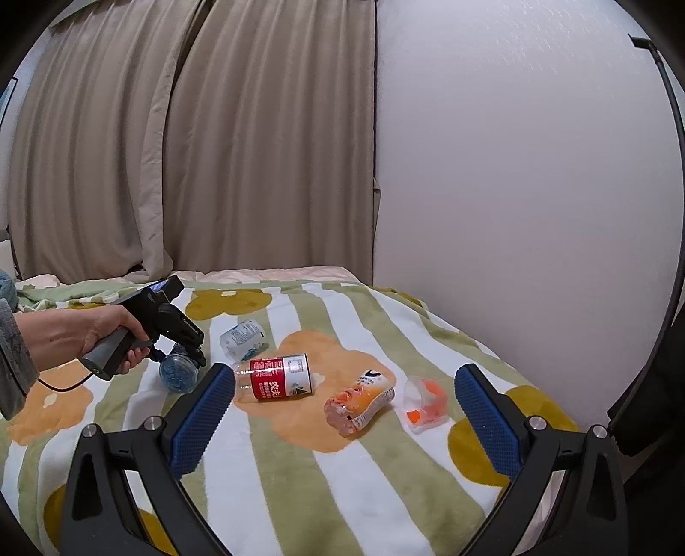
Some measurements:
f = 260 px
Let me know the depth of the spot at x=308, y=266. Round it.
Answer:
I'd say 111 centimeters.
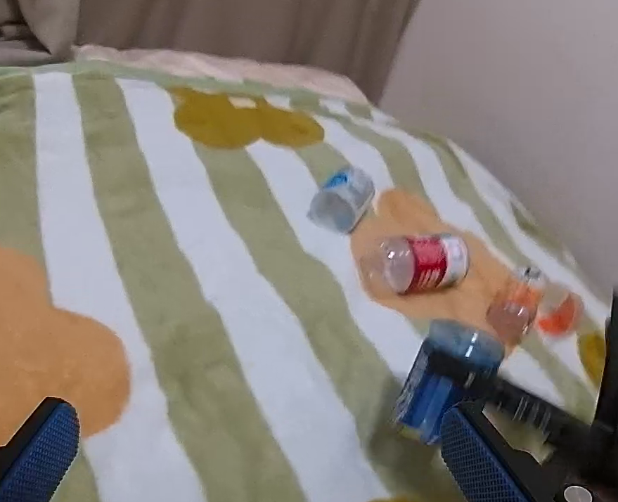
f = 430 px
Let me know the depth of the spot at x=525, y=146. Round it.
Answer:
I'd say 91 centimeters.
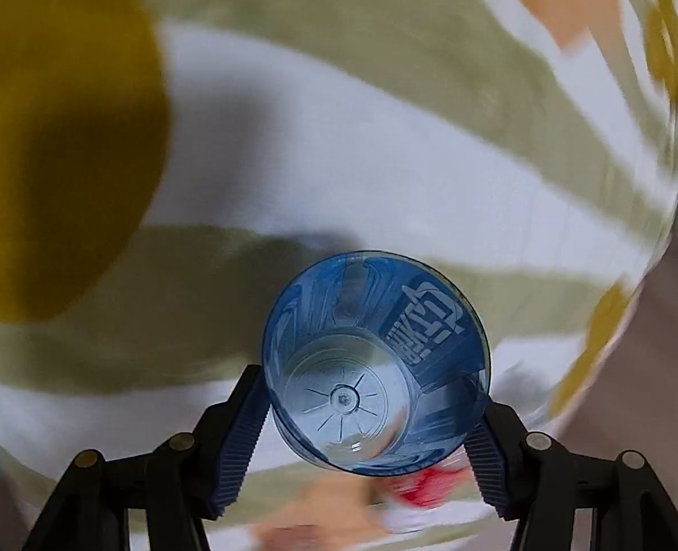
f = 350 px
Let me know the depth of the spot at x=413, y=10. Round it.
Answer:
I'd say 11 centimeters.
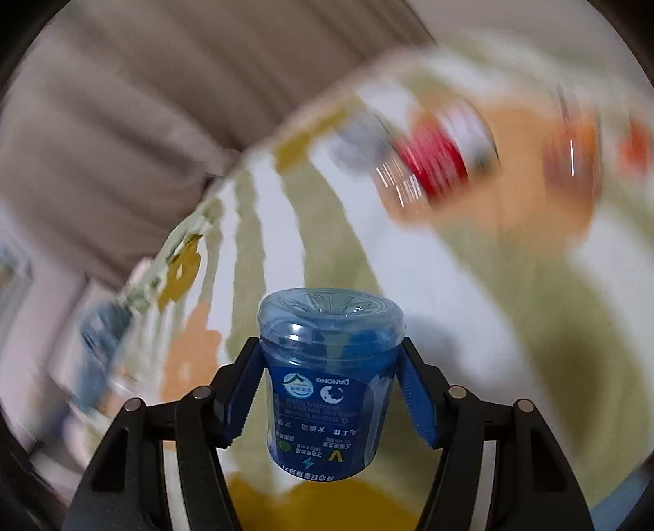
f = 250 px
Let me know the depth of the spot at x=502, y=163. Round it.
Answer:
I'd say 20 centimeters.
